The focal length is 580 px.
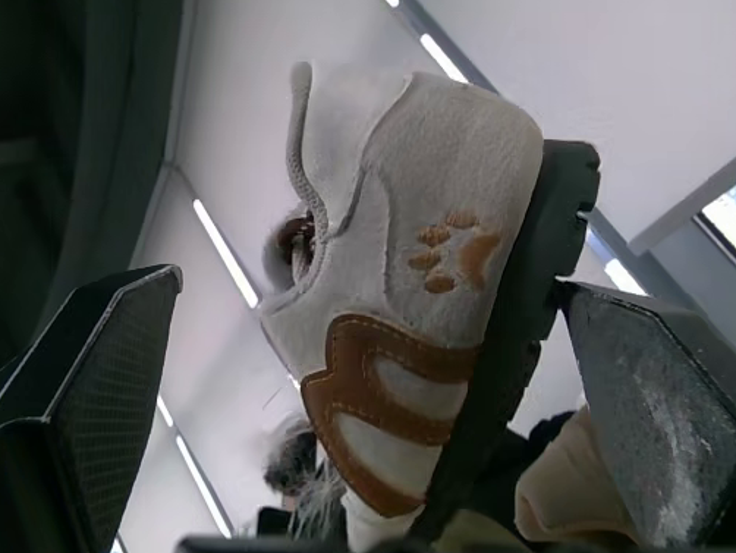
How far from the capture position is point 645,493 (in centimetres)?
8.1

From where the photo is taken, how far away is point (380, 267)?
11.8 cm

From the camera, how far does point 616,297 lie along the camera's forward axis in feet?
0.301

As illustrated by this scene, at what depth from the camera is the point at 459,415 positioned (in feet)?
0.424

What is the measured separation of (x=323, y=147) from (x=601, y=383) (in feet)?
0.224

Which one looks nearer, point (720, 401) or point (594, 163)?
point (720, 401)

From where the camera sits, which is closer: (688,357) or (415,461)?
(688,357)

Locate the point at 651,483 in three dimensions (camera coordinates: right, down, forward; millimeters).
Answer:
(38, 28, 79)

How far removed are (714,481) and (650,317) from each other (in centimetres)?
2.3

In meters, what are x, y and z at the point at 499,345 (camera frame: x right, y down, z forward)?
(0.027, 0.014, 0.122)

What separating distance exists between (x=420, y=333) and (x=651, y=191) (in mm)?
917

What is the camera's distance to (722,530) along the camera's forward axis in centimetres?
6.7

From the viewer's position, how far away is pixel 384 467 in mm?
134

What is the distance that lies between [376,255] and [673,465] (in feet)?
0.208

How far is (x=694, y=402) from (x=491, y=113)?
6.6cm

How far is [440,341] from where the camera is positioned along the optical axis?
0.119 meters

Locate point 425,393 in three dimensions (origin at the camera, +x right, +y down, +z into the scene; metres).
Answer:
(0.012, 0.025, 0.125)

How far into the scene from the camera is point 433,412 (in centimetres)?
12.7

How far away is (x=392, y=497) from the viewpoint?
0.449ft

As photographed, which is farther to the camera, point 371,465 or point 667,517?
point 371,465
